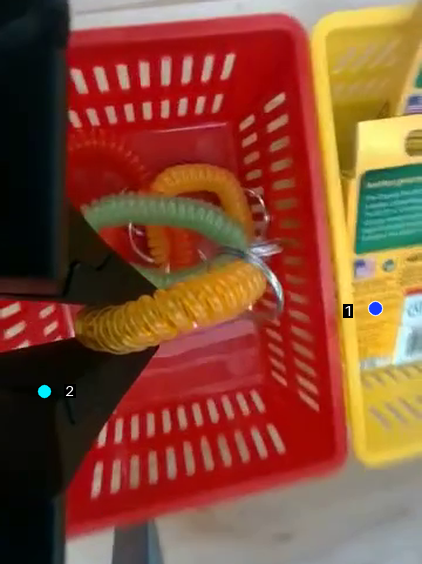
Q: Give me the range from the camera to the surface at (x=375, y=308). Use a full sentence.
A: The picture puts the surface at (x=375, y=308) at a depth of 16.8 cm.
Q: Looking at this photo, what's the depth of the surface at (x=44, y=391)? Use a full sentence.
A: Measured from the camera, the surface at (x=44, y=391) is 6.0 cm away.
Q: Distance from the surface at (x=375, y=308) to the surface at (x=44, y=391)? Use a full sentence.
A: The surface at (x=44, y=391) and the surface at (x=375, y=308) are 14.6 cm apart.
